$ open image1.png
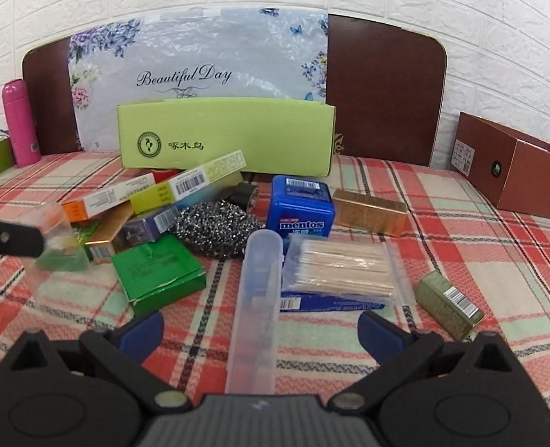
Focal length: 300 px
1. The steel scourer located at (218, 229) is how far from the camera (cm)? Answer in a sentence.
The steel scourer located at (218, 229) sits about 24.2 cm away.
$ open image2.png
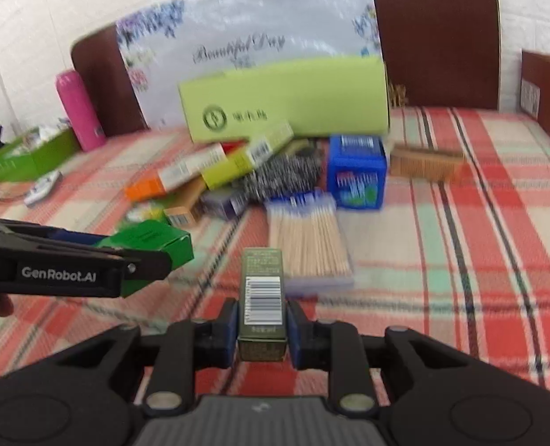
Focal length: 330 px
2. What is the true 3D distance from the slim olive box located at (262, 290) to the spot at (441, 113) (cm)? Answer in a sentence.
It comes to 44.7 cm.
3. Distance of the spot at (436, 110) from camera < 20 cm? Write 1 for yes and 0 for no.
0
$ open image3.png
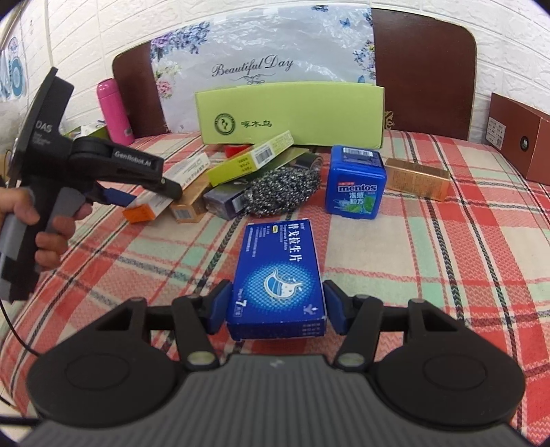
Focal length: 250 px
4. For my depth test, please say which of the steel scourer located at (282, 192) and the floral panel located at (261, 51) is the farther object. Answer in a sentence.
The floral panel lies farther out.
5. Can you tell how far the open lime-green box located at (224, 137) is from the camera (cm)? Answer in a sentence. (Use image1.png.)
That's 35.2 cm.
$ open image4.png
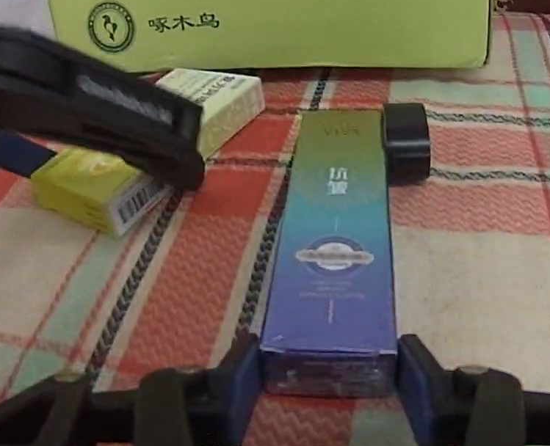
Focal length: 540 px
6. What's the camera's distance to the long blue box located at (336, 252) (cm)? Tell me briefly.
Around 15.2 cm.
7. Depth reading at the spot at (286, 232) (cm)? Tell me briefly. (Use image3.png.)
Approximately 16.1 cm.
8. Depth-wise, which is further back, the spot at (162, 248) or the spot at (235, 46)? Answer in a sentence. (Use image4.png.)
The spot at (235, 46) is farther.
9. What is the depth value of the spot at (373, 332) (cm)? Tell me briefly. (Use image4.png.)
Looks like 13.0 cm.
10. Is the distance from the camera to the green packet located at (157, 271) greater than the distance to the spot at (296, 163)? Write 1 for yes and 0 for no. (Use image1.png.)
0
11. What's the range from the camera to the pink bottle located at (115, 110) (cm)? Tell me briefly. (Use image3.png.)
Roughly 51.4 cm from the viewpoint.
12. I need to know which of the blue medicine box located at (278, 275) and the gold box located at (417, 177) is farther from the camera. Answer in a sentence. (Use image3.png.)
That's the gold box.
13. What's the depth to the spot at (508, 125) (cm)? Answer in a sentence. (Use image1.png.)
The camera is 46.7 cm from the spot at (508, 125).
